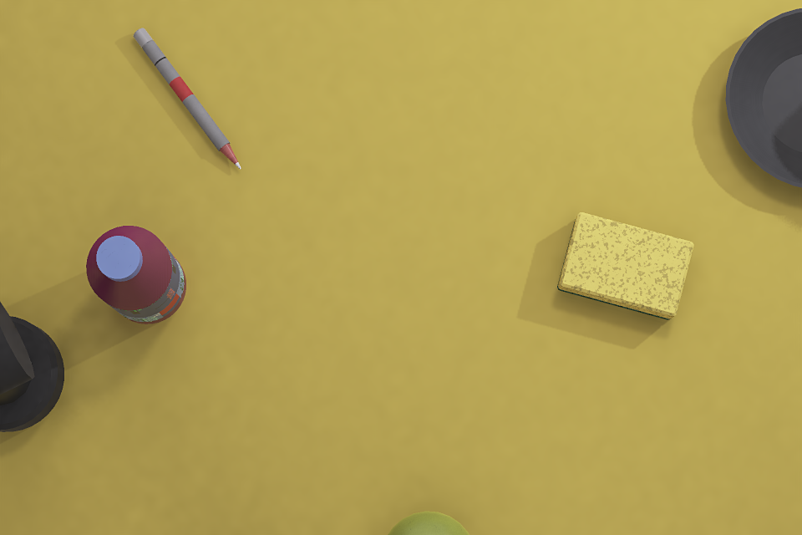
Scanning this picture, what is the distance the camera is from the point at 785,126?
137.6 cm

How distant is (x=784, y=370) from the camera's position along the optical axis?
1.35 metres

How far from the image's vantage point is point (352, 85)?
4.546 feet

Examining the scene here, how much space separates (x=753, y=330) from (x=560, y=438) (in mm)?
170

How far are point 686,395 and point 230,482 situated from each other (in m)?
0.35

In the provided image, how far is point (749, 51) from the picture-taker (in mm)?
1370

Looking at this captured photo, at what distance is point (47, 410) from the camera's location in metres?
1.33

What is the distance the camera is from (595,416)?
134.8 centimetres

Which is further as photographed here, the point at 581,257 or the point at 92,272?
the point at 581,257

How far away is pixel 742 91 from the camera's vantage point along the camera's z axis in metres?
1.37

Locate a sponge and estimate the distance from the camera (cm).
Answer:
[625,266], 133.7 cm

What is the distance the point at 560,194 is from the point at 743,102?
6.21 inches

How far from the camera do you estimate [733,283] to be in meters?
1.36

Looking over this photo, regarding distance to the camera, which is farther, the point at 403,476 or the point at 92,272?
the point at 403,476

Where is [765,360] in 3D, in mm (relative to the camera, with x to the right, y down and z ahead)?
(277, 71, 1353)

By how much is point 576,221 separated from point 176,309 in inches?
12.25

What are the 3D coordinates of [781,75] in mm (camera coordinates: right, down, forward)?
(296, -149, 1382)
